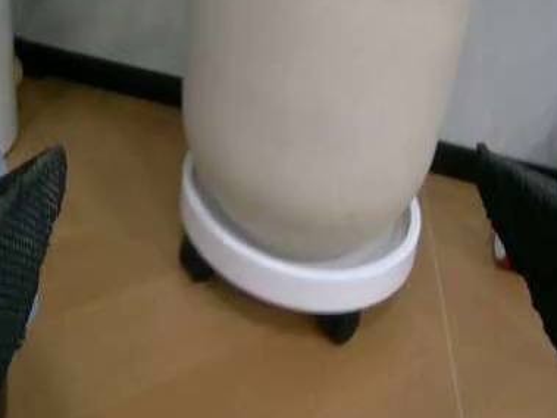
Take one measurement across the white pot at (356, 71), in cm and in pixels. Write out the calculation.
Real size ≈ 33.6 cm
Opposite edges: (188, 51), (452, 83)
Apparent size = √((452 − 188)² + (83 − 51)²) = 266 px
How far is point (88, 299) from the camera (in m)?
0.717
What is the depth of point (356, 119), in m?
0.547
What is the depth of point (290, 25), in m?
0.517
